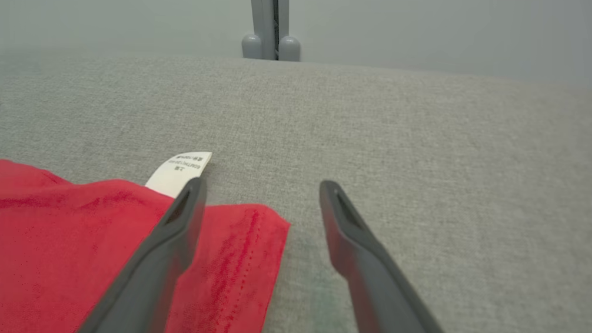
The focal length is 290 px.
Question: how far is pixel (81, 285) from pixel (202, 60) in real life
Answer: 21 centimeters

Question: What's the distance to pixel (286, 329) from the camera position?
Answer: 11 centimeters

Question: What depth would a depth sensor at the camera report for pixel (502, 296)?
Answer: 13 centimeters

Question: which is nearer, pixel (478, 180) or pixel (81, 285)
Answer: pixel (81, 285)

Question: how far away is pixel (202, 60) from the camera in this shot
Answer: 26 centimeters

